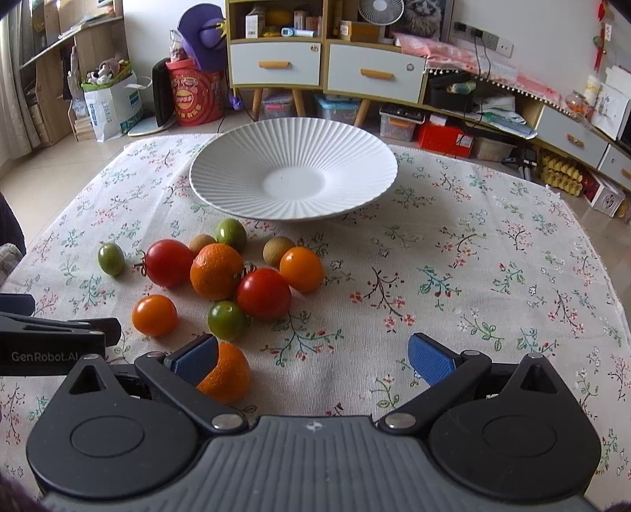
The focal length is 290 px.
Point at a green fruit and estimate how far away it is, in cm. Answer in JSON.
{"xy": [226, 319], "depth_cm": 17.9}
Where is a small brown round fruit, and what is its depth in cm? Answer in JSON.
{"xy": [277, 246], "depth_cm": 22.0}
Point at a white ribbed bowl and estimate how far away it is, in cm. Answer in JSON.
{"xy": [290, 167], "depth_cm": 31.6}
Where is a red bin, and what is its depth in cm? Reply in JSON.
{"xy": [198, 98], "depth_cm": 106.4}
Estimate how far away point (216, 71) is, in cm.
100.5
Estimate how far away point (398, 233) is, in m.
0.269
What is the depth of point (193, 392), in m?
0.066
